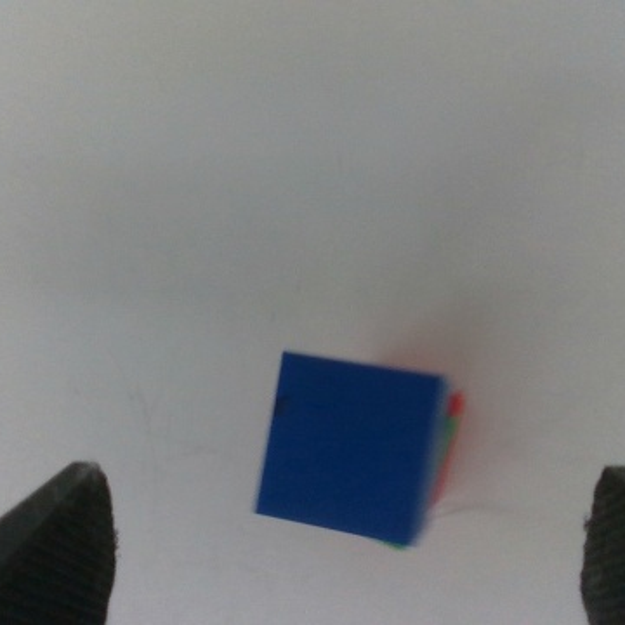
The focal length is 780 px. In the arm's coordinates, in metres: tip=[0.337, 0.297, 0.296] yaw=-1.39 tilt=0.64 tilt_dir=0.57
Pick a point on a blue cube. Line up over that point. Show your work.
Blue cube: pixel (349, 438)
Going straight down, the gripper lands at: (475, 507)
Offset right in the picture ≈ -0.026 m
Offset up in the picture ≈ 0.021 m
Picture right, in the arm's axes = (cos(yaw), sin(yaw)) = (cos(-1.39), sin(-1.39)) = (0.180, -0.984)
Picture up, in the arm's axes = (-sin(yaw), cos(yaw)) = (0.984, 0.180)
Move = offset right × picture right + offset up × picture up = -0.026 × (0.180, -0.984) + 0.021 × (0.984, 0.180) = (0.016, 0.029) m
Target = tip + move = (0.337, 0.297) + (0.016, 0.029) = (0.353, 0.326) m
Length of the move = √(0.016² + 0.029²) = 0.033 m
Lined up to begin with (within 0.02 m)? 0.033 ≥ 0.02, so no
